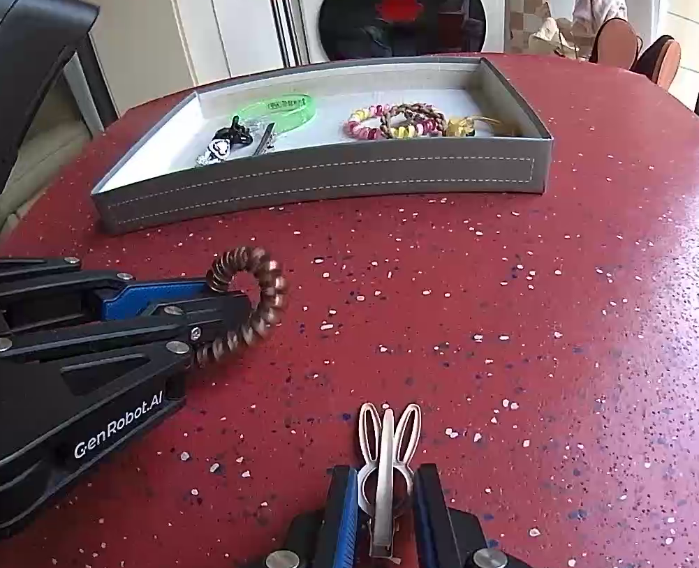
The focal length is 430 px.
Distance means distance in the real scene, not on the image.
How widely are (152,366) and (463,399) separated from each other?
10.4cm

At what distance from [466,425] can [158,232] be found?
0.740 feet

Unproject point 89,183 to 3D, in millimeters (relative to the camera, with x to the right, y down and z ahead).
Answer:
(-269, -117, 381)

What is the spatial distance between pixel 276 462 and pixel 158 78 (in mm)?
1180

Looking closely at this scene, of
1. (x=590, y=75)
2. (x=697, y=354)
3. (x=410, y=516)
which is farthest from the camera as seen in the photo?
(x=590, y=75)

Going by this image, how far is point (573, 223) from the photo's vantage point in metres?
0.21

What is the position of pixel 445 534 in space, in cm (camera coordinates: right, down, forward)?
(1.9, 5.0, 7.4)

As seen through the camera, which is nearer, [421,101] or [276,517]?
[276,517]

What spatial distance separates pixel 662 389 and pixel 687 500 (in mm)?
48

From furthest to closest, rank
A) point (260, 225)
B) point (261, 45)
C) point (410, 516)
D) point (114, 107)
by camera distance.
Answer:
point (261, 45) > point (114, 107) > point (260, 225) > point (410, 516)

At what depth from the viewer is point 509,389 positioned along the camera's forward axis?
14.5 cm

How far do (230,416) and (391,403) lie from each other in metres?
0.06

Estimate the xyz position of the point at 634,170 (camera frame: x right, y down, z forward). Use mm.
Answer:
(202, -94, 257)

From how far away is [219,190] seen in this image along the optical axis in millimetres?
250

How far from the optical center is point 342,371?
0.16m

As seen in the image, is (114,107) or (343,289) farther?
(114,107)

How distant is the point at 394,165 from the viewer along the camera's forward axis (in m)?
0.23

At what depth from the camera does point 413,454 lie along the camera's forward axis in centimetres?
13.2

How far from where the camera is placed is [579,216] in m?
0.22

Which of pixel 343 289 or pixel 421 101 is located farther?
pixel 421 101

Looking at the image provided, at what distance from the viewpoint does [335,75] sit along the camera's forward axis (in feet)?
1.28

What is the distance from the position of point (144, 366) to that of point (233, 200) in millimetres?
168

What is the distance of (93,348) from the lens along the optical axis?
107mm
